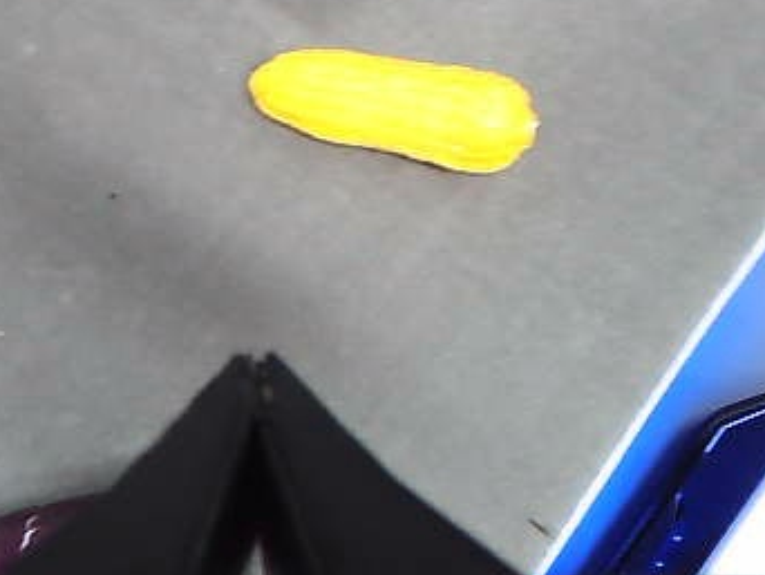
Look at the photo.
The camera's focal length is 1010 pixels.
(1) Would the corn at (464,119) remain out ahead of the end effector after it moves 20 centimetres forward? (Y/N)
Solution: Y
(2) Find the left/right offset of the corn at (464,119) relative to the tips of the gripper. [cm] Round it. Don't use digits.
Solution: nine centimetres to the right
